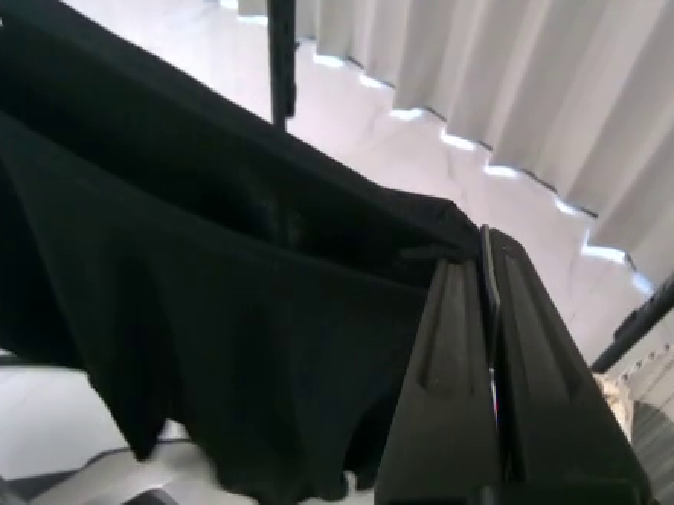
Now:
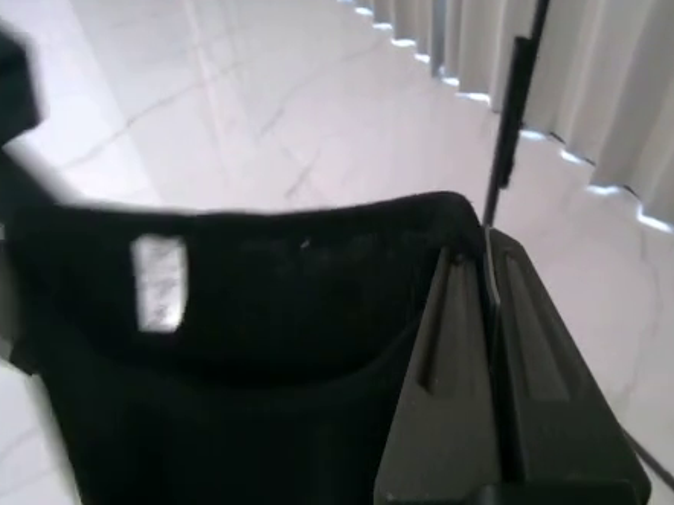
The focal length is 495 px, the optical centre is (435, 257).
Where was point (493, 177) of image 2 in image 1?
[275, 105]
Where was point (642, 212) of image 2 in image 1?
[445, 132]
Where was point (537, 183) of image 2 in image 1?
[340, 112]
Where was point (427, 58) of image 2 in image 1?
out of view
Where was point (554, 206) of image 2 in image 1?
[360, 134]
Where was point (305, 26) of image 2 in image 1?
out of view
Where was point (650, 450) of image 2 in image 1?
hidden
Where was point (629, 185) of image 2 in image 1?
[430, 106]
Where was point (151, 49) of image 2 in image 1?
out of view
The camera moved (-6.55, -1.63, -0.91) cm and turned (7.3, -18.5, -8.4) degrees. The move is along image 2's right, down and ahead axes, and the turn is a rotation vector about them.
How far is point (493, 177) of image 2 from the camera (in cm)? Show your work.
In image 1: (275, 105)
Lens distortion: small
With the camera's turn undone = (275, 105) rotated by (-7.3, 18.5, 8.4) degrees = (459, 168)
Shift in x = 459 - 493 = -34 px
Pixels from centre = 459 - 435 = 24 px
Depth = (focal length × move right - pixels from centre × move ahead) / shift = (495 × (-6.55) - 24 × (-0.91)) / (-34) = (-3242.25 - (-21.84)) / (-34) = -3220.41 / (-34) = 94.7 cm
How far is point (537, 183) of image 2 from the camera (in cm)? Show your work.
In image 1: (340, 112)
Lens distortion: small
With the camera's turn undone = (340, 112) rotated by (-7.3, 18.5, 8.4) degrees = (518, 179)
Shift in x = 518 - 537 = -19 px
Pixels from centre = 518 - 435 = 83 px
Depth = (focal length × move right - pixels from centre × move ahead) / shift = (495 × (-6.55) - 83 × (-0.91)) / (-19) = (-3242.25 - (-75.53)) / (-19) = -3166.72 / (-19) = 166.7 cm
